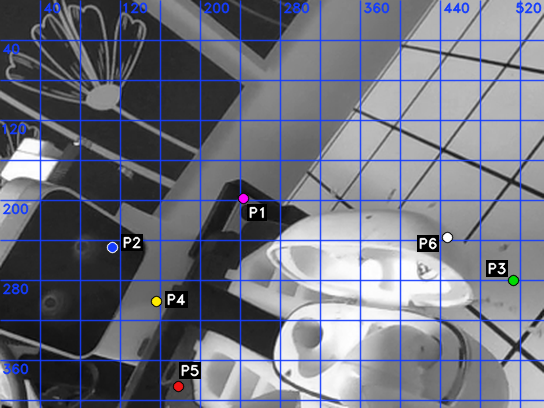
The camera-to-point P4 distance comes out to 20.0cm.
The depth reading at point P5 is 16.9cm.
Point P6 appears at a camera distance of 10.4cm.
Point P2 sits 17.2cm from the camera.
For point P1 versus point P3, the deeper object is point P3.
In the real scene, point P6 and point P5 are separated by 10.1cm, point to point.
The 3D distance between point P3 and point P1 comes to 26.0cm.
